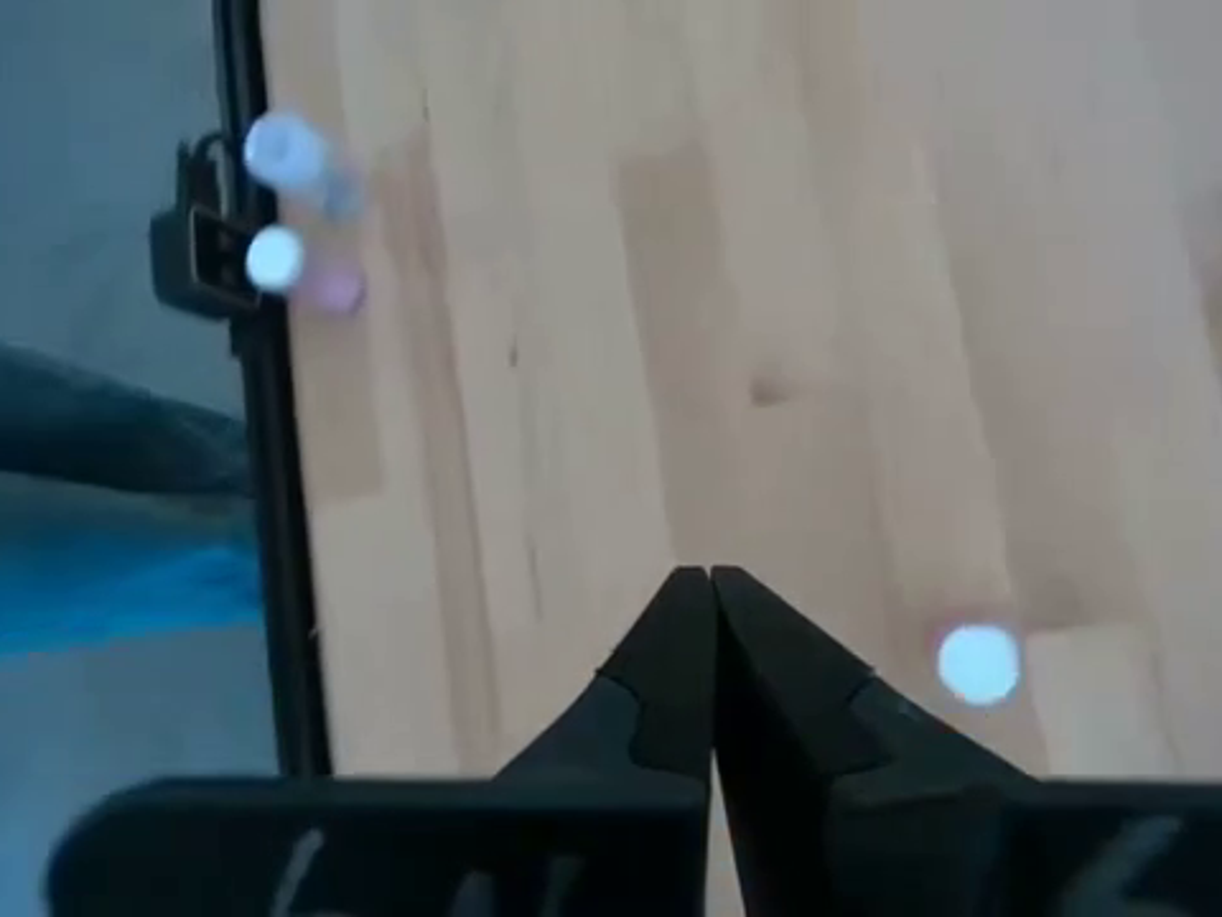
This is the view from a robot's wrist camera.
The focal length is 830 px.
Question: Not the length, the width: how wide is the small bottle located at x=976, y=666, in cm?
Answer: Approximately 2.7 cm.

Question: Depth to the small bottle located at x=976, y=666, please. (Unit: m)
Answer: That's 0.289 m.

